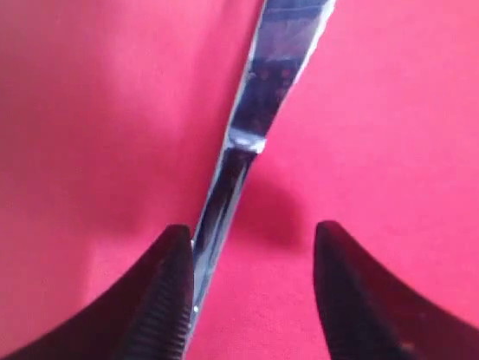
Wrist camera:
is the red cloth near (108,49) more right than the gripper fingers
Nope.

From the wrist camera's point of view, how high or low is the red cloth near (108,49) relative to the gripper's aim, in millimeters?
Up by 54 millimetres.

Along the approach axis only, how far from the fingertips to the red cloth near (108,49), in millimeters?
Roughly 21 millimetres.

